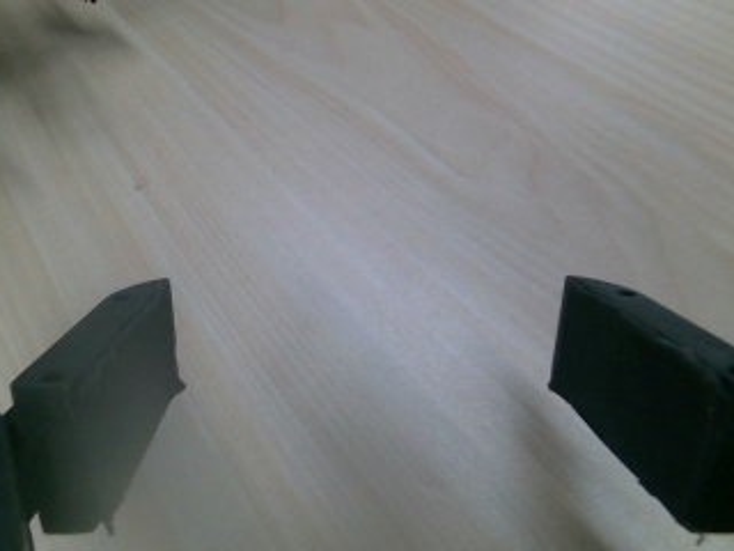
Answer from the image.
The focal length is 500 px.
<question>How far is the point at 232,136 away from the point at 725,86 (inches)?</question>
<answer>6.3 inches</answer>
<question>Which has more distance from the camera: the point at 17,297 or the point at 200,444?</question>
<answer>the point at 17,297</answer>
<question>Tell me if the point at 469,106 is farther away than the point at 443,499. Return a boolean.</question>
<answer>true</answer>
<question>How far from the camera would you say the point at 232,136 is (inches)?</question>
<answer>7.0 inches</answer>
